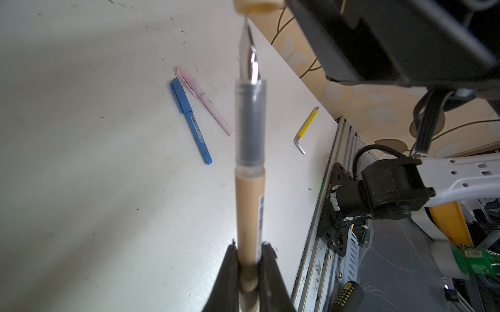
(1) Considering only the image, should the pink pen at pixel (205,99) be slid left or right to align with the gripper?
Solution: right
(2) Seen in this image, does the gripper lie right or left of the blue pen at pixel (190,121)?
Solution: right
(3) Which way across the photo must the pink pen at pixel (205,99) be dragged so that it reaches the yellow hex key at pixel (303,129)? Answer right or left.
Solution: right
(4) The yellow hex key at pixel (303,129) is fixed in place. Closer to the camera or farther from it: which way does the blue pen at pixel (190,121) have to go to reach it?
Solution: farther
